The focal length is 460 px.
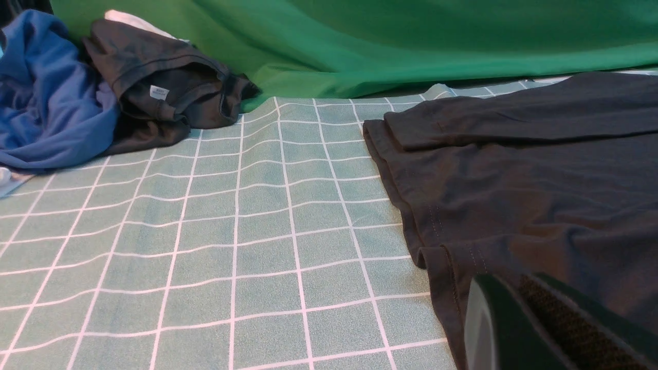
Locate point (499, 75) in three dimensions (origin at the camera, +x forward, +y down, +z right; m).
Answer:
(0.638, -0.158, 0.231)

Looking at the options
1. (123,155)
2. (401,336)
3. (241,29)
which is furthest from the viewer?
(241,29)

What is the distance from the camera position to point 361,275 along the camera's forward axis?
336mm

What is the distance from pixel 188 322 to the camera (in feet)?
1.007

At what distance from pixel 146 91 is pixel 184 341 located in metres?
0.310

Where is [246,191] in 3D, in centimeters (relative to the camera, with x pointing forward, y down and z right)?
(43.4, 0.1, -7.9)

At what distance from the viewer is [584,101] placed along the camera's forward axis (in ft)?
1.770

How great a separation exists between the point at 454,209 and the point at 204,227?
208mm

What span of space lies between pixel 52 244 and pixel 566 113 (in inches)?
21.15

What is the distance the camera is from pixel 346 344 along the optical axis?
287 mm

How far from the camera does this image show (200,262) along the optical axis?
1.162 feet

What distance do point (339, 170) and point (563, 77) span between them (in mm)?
387

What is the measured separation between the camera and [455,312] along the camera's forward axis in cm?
30.0

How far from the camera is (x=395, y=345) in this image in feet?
0.933

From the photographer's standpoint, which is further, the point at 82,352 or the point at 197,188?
the point at 197,188

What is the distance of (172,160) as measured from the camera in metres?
0.494

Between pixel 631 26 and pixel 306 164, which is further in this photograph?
pixel 631 26

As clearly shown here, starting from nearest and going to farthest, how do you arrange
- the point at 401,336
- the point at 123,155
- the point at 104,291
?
the point at 401,336 → the point at 104,291 → the point at 123,155

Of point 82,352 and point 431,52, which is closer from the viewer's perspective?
point 82,352

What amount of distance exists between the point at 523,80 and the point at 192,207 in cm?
47.6

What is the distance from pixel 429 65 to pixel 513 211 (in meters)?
0.317

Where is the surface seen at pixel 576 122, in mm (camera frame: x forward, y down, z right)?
(520, -77, 274)

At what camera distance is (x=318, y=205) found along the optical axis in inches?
16.14
